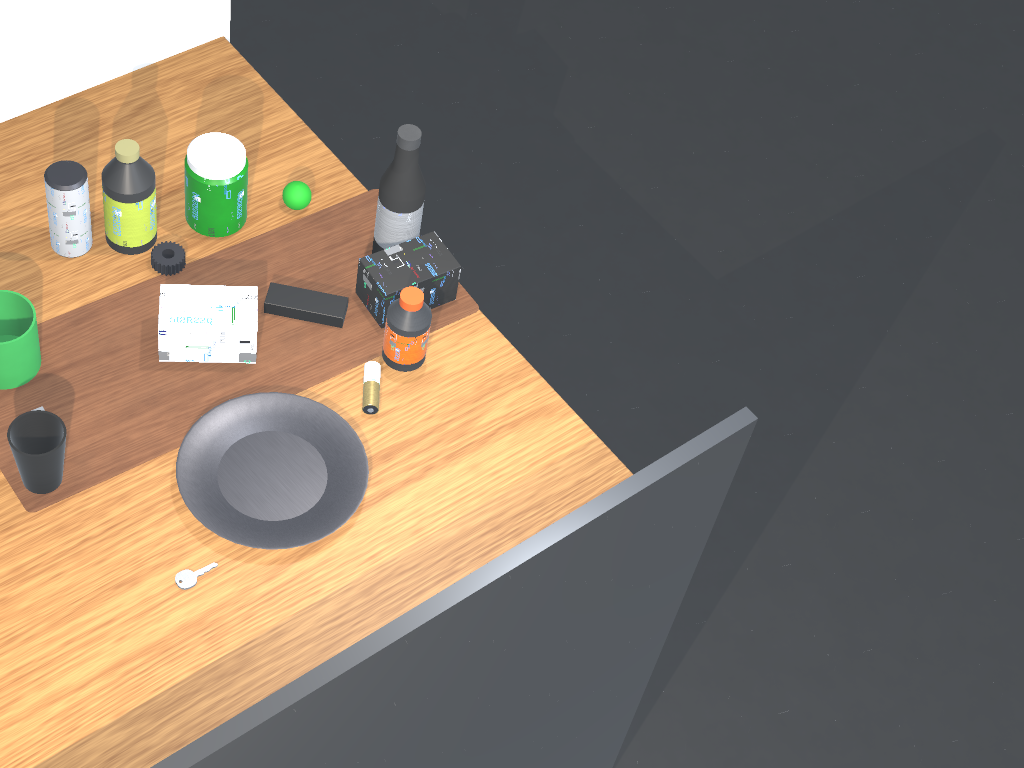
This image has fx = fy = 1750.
How far away does the box near <405, 271> sit from the point where this was shot, in meters? No need to be exact.
approximately 2.3 metres
Which sits further from the lens, the key near <191, 576> or the ball near <296, 195>?
the ball
is the jar near <216, 184> further away than 5 metres from cam
nope
What depth does the camera see the point at <185, 448> at, in meters? No need to be exact.
approximately 2.1 metres
